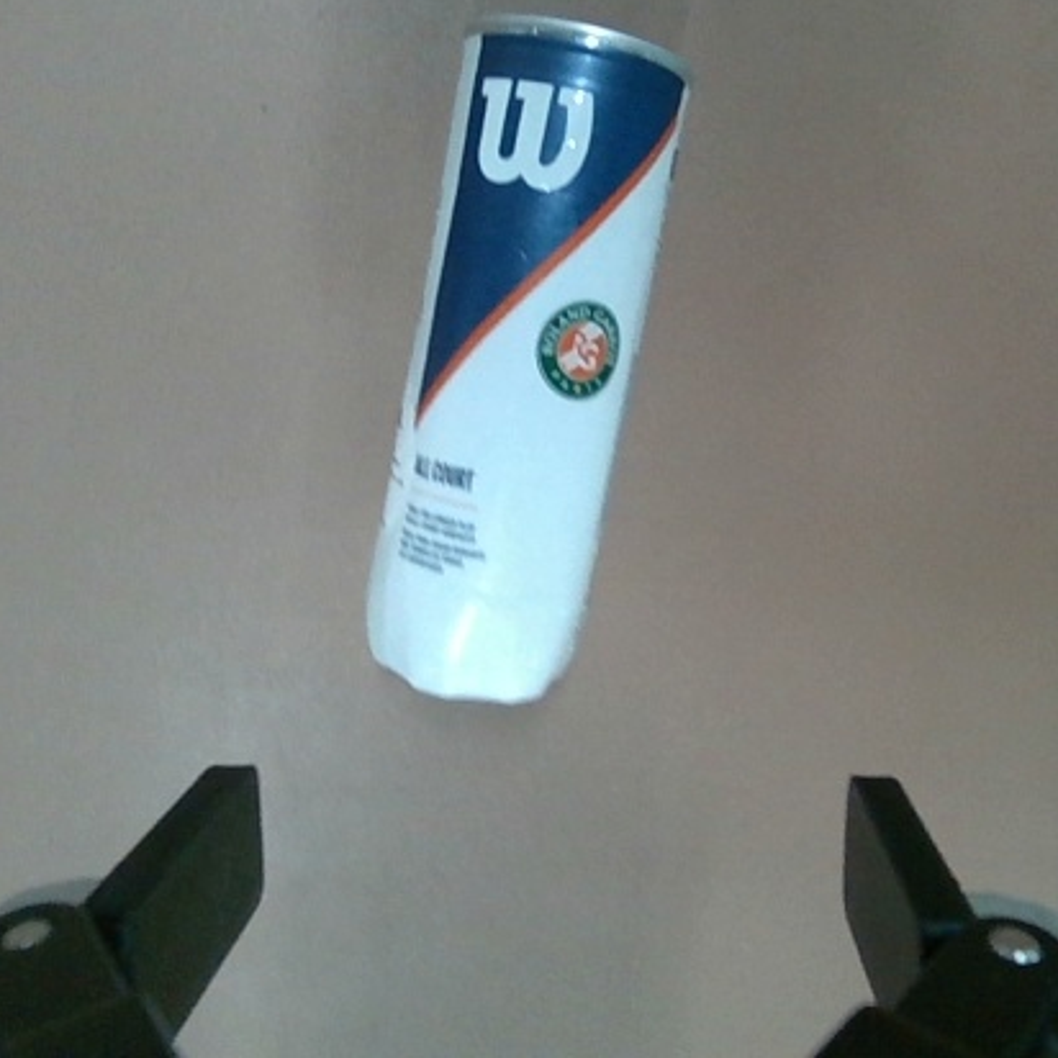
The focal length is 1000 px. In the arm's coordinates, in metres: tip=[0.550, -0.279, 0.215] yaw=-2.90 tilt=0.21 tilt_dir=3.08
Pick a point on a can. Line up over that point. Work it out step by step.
Can: at (561, 160)
Spot straight below the gripper: (487, 581)
Error right in the picture ≈ 0.026 m
Error up in the picture ≈ 0.127 m
Picture right, in the arm's axes = (cos(yaw), sin(yaw)) = (cos(-2.90), sin(-2.90)) = (-0.971, -0.239)
Picture up, in the arm's axes = (-sin(yaw), cos(yaw)) = (0.239, -0.971)
Move = error right * picture right + error up * picture up = 0.026 * (-0.971, -0.239) + 0.127 * (0.239, -0.971) = (0.005, -0.130) m
New position = tip + move = (0.550, -0.279) + (0.005, -0.130) = (0.555, -0.409) m
Distance to move = sqrt(0.005^2 + (-0.130)^2) = 0.130 m
Lined up to begin with (within 0.02 m)? 0.130 >= 0.02, so no
